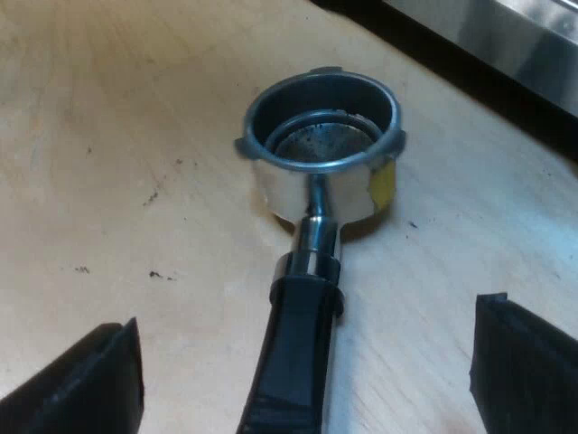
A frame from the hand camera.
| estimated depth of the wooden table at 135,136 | 26 cm. |
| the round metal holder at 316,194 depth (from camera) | 20 cm. |
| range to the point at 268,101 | 22 cm. |
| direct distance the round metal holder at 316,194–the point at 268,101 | 4 cm. |
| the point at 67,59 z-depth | 29 cm. |
